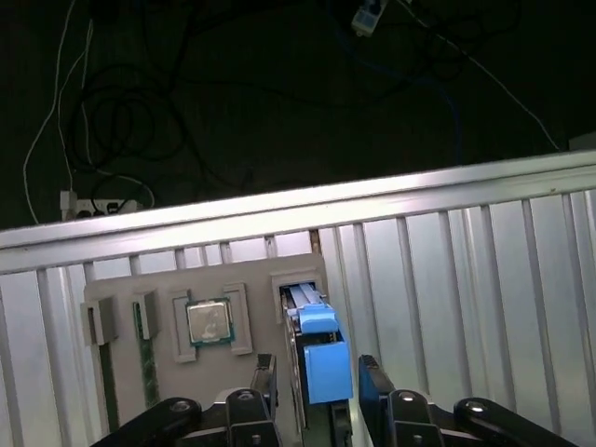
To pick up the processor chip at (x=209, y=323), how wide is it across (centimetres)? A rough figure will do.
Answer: To fit around the processor chip at (x=209, y=323), the fingers should spread 3 centimeters.
